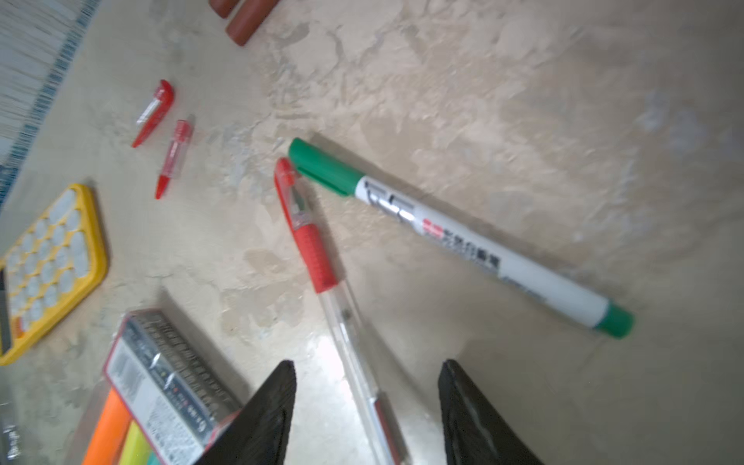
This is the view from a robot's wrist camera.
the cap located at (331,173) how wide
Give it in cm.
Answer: about 1.3 cm
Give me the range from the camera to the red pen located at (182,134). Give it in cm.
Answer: about 16.9 cm
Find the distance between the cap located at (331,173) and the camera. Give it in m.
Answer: about 0.119 m
